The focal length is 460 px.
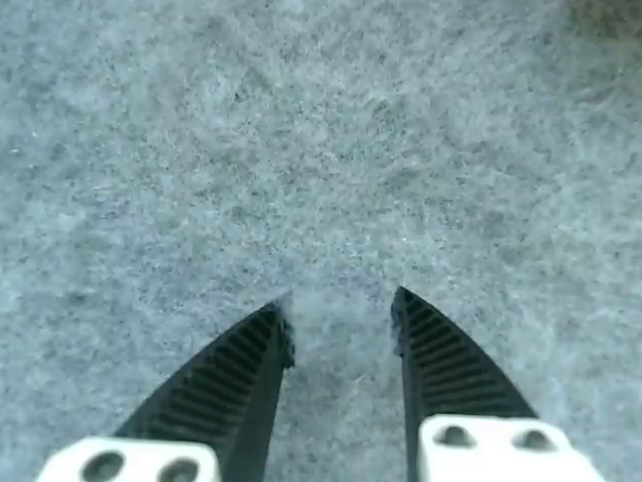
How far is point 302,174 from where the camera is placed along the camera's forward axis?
13.3cm

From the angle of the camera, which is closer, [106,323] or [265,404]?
[265,404]

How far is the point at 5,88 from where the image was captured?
0.138m

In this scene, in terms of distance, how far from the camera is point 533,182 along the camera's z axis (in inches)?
5.09

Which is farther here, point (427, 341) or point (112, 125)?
point (112, 125)

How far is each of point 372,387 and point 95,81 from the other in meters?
0.121

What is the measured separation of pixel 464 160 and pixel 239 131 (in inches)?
2.58

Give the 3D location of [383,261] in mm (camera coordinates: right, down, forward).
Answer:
(18, 6, 131)

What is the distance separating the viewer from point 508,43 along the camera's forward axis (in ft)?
0.431

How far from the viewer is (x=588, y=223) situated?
5.05 inches

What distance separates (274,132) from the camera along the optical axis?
134 mm

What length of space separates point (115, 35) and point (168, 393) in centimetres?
10.7

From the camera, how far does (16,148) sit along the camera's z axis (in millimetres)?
138

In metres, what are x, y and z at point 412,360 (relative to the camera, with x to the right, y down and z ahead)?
(0.020, 0.026, 0.099)

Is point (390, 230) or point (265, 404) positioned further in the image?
point (390, 230)

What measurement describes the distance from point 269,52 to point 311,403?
10.2cm

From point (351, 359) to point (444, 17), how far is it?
3.99 inches

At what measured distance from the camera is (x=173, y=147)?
135mm

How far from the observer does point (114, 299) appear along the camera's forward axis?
135 mm

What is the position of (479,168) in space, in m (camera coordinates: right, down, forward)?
(0.045, -0.021, 0.130)

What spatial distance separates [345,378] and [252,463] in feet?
0.147
